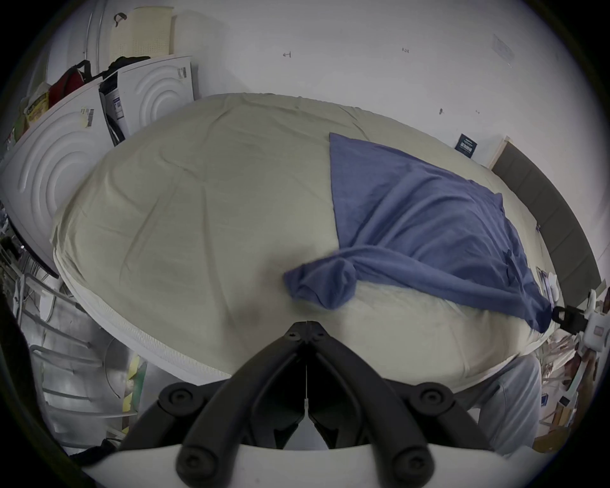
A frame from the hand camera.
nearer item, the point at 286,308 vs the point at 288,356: The point at 288,356.
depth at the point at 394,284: 18.3 centimetres.
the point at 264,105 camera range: 53.8 centimetres.
